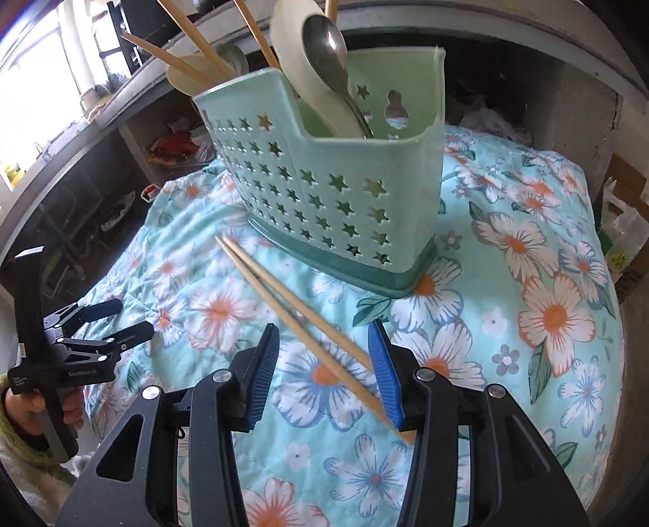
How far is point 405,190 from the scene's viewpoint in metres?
0.10

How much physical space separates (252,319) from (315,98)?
5.82 inches

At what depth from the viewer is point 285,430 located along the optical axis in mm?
127

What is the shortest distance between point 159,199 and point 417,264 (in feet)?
1.15

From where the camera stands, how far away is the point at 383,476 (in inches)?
3.83

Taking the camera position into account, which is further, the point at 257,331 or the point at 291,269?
the point at 291,269

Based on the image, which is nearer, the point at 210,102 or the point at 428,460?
the point at 428,460

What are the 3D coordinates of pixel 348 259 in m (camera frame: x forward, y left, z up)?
(0.162, -0.017, 0.006)

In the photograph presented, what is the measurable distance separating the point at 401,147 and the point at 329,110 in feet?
0.14

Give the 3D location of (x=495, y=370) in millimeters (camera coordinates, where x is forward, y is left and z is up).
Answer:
(107, -98, -58)

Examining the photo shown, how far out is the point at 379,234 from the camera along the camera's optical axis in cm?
13.0

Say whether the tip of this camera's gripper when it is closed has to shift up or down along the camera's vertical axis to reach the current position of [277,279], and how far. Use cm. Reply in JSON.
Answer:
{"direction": "up", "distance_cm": 2.7}

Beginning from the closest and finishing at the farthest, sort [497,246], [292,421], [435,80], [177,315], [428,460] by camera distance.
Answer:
[428,460] → [435,80] → [292,421] → [497,246] → [177,315]

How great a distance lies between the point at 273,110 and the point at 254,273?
5.11 inches

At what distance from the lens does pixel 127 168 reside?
1.09 metres

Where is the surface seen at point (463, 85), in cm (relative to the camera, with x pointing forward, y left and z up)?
(42.8, -36.0, 46.3)

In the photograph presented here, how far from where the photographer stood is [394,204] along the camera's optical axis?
0.11m

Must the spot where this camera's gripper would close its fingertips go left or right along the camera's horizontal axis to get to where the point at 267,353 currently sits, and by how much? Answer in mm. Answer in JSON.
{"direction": "left", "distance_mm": 23}

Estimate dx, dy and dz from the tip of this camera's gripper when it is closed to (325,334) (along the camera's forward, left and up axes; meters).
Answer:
(0.026, -0.001, -0.006)

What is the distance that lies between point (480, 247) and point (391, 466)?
0.509 ft

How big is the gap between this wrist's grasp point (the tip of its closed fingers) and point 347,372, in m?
0.03

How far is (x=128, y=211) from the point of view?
968mm

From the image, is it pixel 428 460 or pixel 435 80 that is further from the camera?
pixel 435 80

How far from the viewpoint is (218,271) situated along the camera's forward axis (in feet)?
0.69

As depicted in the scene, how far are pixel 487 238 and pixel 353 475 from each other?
0.18m

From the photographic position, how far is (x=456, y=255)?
0.16 metres

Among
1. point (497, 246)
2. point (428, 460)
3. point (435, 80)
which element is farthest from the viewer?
point (497, 246)
